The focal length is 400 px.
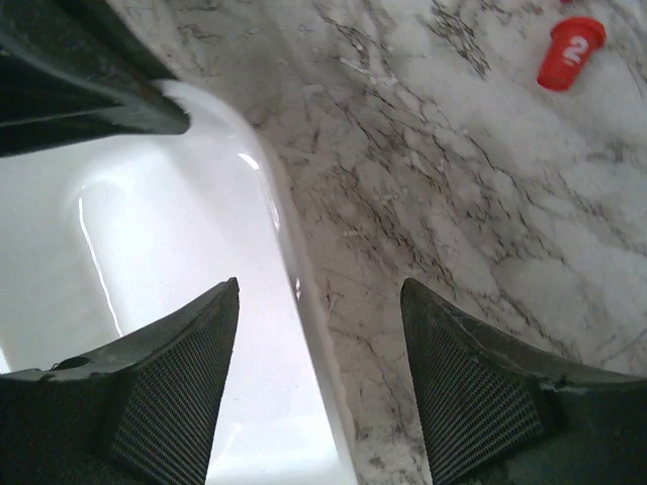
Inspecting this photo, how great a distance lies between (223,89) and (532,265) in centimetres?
26.7

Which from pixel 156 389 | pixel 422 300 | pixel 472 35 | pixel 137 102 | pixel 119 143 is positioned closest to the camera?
pixel 156 389

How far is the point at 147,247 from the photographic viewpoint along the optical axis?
29.3 centimetres

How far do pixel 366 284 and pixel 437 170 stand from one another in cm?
10.1

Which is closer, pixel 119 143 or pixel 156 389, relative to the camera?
pixel 156 389

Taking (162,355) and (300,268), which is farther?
(300,268)

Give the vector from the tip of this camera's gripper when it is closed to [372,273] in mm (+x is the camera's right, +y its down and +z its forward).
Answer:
(40, 3, 144)

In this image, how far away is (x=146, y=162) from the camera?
28.8 cm

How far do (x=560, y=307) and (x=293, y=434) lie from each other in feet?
0.71

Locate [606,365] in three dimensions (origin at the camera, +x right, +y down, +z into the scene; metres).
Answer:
(0.204, 0.088, 0.286)

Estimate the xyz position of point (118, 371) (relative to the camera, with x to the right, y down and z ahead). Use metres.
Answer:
(-0.036, 0.022, 0.068)

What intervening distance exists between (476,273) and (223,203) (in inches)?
7.55

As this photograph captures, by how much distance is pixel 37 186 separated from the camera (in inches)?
10.63

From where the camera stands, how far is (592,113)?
0.30 meters

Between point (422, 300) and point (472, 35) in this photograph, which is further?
point (472, 35)

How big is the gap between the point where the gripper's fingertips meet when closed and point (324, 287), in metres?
0.14

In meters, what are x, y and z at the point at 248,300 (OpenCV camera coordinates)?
(-0.056, 0.041, 0.289)

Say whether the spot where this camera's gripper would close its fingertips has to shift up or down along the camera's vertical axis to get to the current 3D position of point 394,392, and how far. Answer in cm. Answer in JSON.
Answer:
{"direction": "down", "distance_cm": 8.9}

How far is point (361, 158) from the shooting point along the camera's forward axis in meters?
0.30

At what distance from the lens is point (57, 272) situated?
0.920ft

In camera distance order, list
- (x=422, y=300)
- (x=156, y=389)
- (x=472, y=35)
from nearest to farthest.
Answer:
(x=156, y=389), (x=422, y=300), (x=472, y=35)

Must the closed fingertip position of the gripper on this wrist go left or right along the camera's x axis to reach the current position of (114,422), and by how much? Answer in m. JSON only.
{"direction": "left", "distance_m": 0.027}

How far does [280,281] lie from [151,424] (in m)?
0.21

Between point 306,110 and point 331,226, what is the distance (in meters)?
0.09

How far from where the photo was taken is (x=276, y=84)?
0.30 m

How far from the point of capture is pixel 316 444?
284 mm

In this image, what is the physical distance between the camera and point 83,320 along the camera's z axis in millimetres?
287
